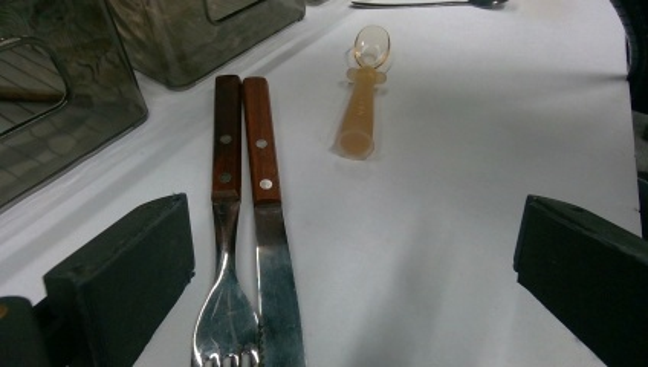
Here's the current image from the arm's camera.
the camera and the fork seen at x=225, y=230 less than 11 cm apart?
no
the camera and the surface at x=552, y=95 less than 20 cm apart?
no
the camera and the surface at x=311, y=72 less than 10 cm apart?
no
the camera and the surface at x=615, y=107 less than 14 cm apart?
no
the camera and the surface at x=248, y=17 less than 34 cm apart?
yes
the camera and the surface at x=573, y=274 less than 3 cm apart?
no
